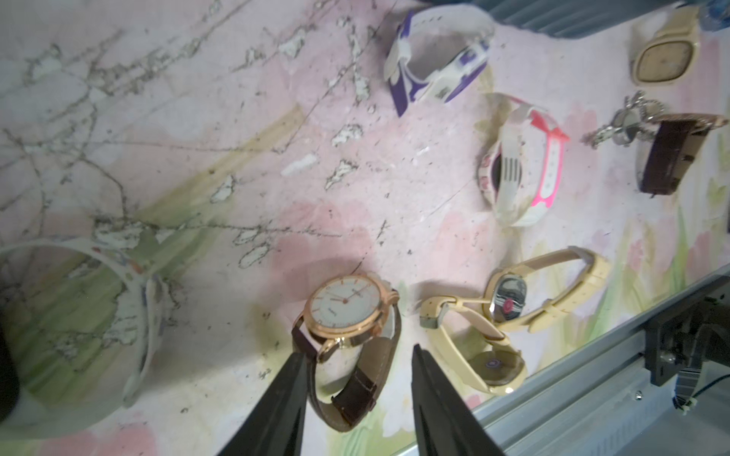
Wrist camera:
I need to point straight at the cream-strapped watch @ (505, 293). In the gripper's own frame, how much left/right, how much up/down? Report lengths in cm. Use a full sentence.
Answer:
To center the cream-strapped watch @ (505, 293) on the tool axis, the gripper moves 10.3 centimeters right and 3.5 centimeters down.
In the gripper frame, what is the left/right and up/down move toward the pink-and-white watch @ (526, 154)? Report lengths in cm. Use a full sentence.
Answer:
The sideways and vertical offset from the gripper's axis to the pink-and-white watch @ (526, 154) is 9.5 centimeters right and 5.5 centimeters up.
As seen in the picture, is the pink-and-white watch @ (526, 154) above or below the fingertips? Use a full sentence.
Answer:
The pink-and-white watch @ (526, 154) appears above the fingertips in the picture.
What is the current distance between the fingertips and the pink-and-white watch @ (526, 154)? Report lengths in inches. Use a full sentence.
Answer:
The straight-line distance between the gripper tips and the pink-and-white watch @ (526, 154) is 5.4 inches.
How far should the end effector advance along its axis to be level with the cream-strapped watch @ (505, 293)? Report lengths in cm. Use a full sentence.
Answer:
The gripper's remaining advance to be level with the cream-strapped watch @ (505, 293) is 7.7 centimeters.
